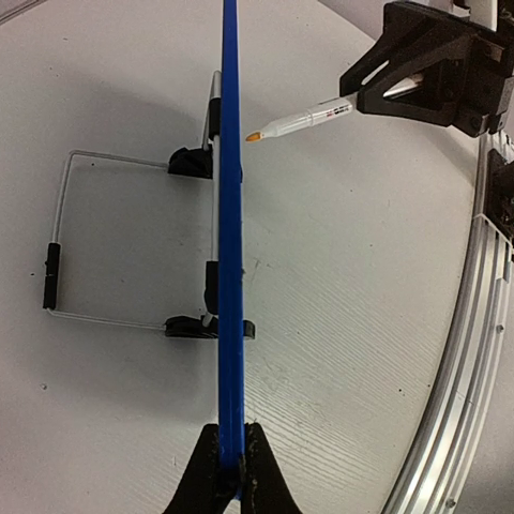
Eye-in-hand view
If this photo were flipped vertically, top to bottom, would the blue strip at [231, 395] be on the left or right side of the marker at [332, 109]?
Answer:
left
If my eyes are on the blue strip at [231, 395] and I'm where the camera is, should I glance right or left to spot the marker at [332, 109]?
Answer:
right
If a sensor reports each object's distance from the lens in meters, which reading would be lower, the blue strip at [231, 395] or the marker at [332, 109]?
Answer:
the blue strip
